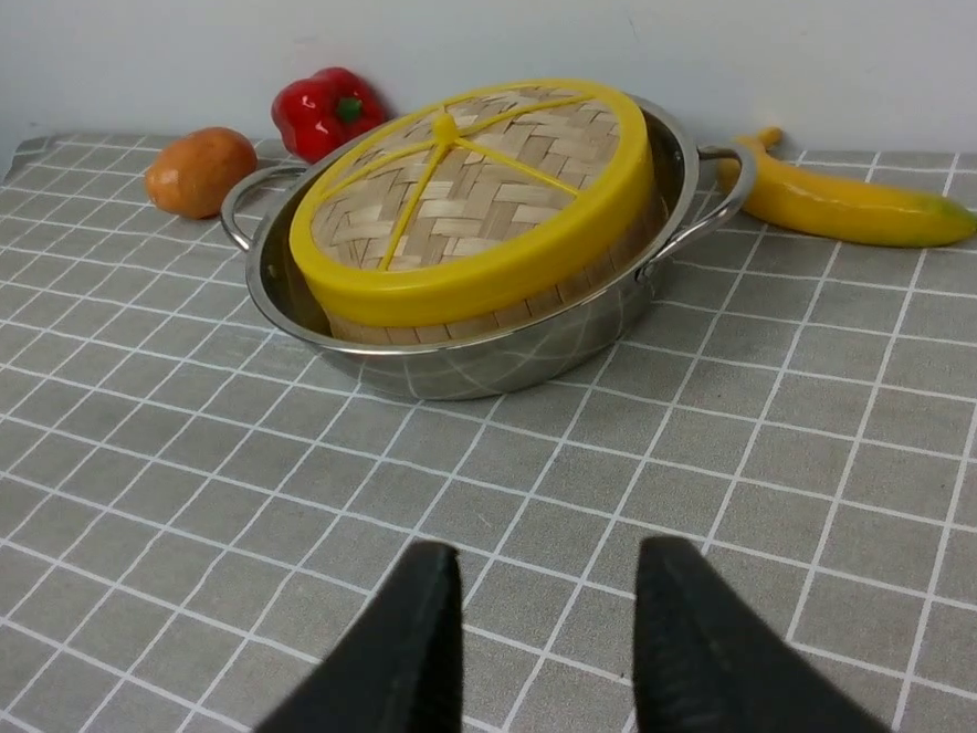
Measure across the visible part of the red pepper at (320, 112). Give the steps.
True span ≈ 8.0 cm
Edge pixels: (282, 135), (367, 85)
Apparent span = sqrt((367 - 282)^2 + (135 - 85)^2) = 99 px
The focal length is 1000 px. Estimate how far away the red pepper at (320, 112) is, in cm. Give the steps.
Distance from the camera = focal length * true span / apparent span = 1000 * 8.0 / 99 = 80.8 cm
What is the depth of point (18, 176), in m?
1.008
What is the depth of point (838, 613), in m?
0.423
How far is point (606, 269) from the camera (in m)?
0.543
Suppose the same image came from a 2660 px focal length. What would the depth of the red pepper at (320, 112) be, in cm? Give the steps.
Distance from the camera = focal length * true span / apparent span = 2660 * 8.0 / 99 = 214.9 cm
